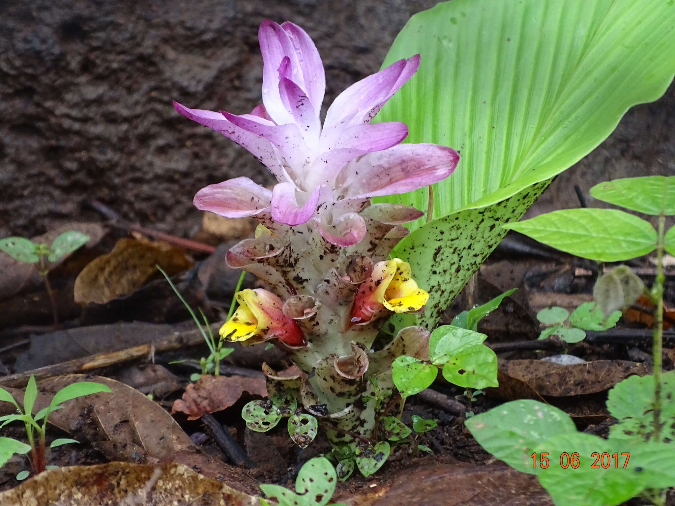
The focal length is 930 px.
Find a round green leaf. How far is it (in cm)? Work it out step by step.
Position in the image: (592, 233)
Edges: (504, 225), (655, 240)
Span in the image = sqrt((655 - 504)**2 + (240 - 225)**2) = 152 px
Actual span ~ 5.1 cm
Distance from the camera = focal length * actual span / span in the image = 930 * 5.1 / 152 = 31.2 cm
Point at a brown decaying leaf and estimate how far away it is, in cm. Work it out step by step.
Position in the image: (560, 377)
Edges: (486, 389), (648, 370)
Span in the image = sqrt((648 - 486)**2 + (389 - 370)**2) = 163 px
Actual span ~ 7.3 cm
Distance from the camera = focal length * actual span / span in the image = 930 * 7.3 / 163 = 41.7 cm
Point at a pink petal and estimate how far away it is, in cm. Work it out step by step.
Position in the image: (397, 171)
Edges: (336, 184), (459, 157)
Span in the image = sqrt((459 - 336)**2 + (184 - 157)**2) = 126 px
Actual span ~ 4.8 cm
Distance from the camera = focal length * actual span / span in the image = 930 * 4.8 / 126 = 35.4 cm
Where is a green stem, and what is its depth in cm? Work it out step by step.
Position in the image: (659, 328)
Edges: (655, 439), (661, 212)
Span in the image = sqrt((661 - 655)**2 + (439 - 212)**2) = 227 px
Actual span ~ 7.4 cm
Distance from the camera = focal length * actual span / span in the image = 930 * 7.4 / 227 = 30.3 cm
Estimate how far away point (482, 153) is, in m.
0.41
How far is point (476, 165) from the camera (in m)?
0.41
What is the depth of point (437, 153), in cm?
34.6
